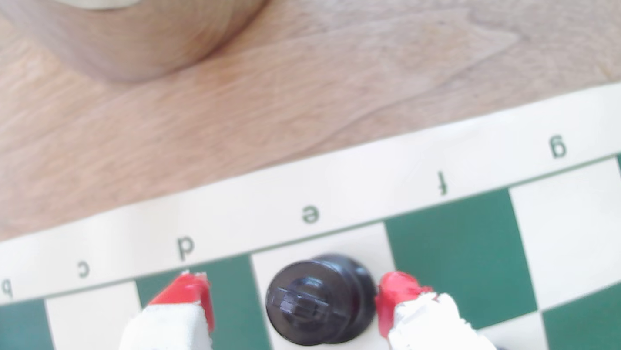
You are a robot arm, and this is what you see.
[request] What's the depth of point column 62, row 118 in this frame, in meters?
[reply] About 0.170 meters.
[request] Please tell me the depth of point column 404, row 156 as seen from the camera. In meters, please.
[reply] About 0.151 meters.
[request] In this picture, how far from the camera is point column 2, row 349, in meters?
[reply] About 0.154 meters.
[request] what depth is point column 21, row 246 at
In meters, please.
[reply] About 0.161 meters.
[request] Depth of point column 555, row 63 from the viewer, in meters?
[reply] About 0.152 meters.
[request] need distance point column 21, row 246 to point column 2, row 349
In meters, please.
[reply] About 0.041 meters.
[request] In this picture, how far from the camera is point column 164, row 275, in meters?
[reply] About 0.153 meters.
